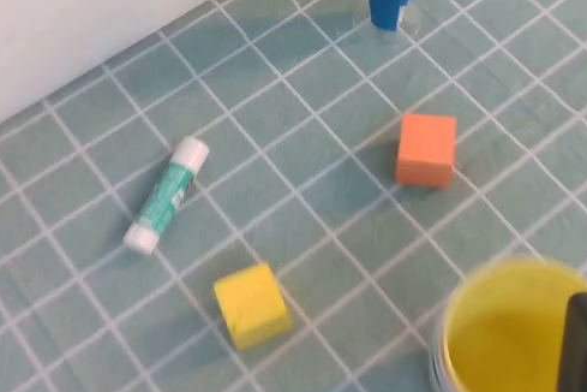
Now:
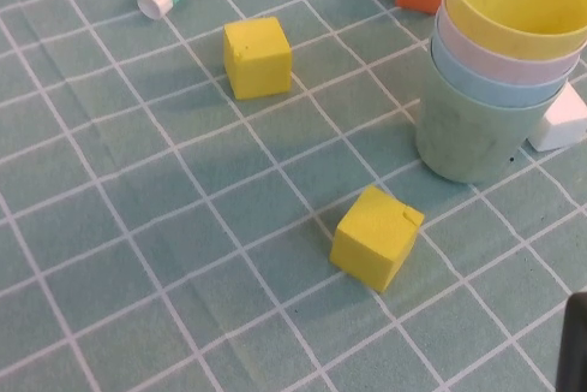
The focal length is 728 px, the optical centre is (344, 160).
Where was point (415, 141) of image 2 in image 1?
[430, 373]
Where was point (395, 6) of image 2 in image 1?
[396, 184]
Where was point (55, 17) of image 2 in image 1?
[43, 270]
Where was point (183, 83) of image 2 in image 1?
[182, 336]
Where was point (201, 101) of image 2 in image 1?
[202, 358]
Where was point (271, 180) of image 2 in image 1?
out of view
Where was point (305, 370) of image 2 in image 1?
out of view
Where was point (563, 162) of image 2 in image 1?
out of view
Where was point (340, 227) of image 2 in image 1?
out of view
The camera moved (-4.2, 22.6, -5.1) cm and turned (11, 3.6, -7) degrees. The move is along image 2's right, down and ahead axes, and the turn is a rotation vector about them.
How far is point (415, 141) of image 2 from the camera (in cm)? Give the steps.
Match in image 1: (430, 373)
Lens distortion: small
Without the rotation = (430, 373) rotated by (-11, -3.6, 7) degrees = (351, 541)
Shift in y = 541 - 141 = 400 px
Pixels from centre = 541 - 160 = 381 px
Depth = (focal length × move down - pixels from centre × move ahead) / shift = (728 × 22.6 - 381 × (-5.1)) / 400 = (16452.8 - (-1943.1)) / 400 = 18395.9 / 400 = 46.0 cm
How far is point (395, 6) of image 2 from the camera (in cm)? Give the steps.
Match in image 1: (396, 184)
Lens distortion: small
Without the rotation = (396, 184) rotated by (-11, -3.6, 7) degrees = (339, 330)
Shift in y = 330 - 6 = 324 px
Pixels from centre = 330 - 160 = 170 px
Depth = (focal length × move down - pixels from centre × move ahead) / shift = (728 × 22.6 - 170 × (-5.1)) / 324 = (16452.8 - (-867)) / 324 = 17319.8 / 324 = 53.5 cm
